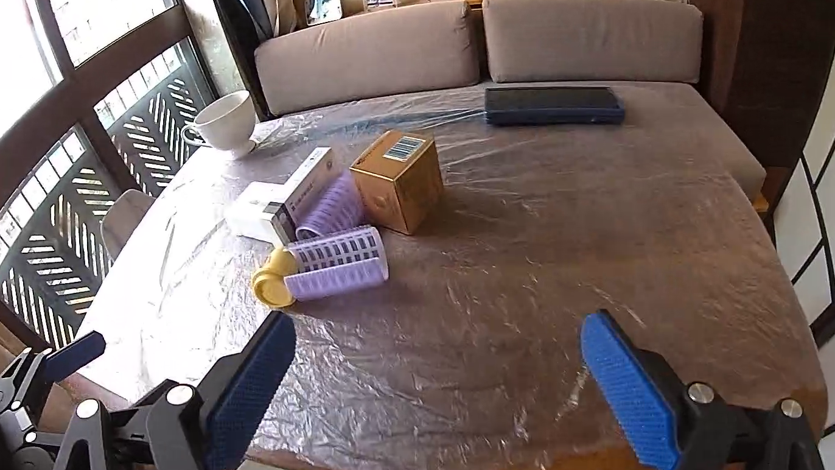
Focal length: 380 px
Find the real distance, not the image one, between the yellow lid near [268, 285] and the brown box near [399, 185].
Straight line: 121 mm.
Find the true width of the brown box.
Around 68 mm across.
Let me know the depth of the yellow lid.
Roughly 247 mm.
